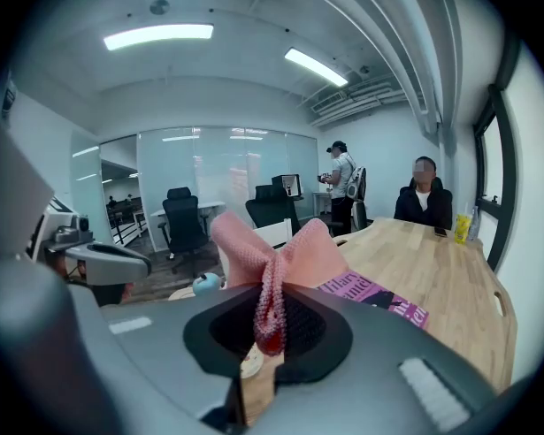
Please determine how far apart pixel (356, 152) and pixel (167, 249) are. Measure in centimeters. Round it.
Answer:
473 cm
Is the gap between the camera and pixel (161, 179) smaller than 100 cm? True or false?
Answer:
false
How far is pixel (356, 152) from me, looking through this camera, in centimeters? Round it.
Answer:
274 cm
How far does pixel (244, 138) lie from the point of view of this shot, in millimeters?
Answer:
2624 mm
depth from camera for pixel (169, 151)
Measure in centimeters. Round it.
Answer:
199 cm
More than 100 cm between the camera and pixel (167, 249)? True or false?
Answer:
true
